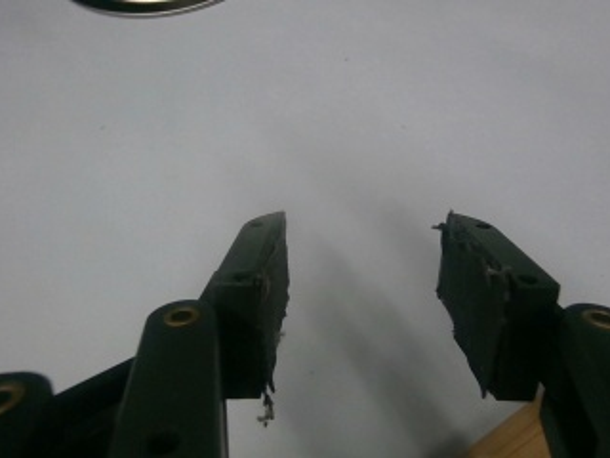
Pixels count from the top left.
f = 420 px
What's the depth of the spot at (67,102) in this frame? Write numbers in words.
Twenty-one centimetres.
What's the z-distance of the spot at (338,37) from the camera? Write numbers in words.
Twenty-one centimetres.
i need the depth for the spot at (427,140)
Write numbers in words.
Eighteen centimetres.
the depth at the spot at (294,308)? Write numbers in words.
Fifteen centimetres.
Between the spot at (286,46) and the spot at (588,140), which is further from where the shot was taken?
The spot at (286,46).
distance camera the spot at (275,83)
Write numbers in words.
Twenty centimetres.
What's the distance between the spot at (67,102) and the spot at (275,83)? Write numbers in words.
Ten centimetres.
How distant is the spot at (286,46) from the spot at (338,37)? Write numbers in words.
Three centimetres.
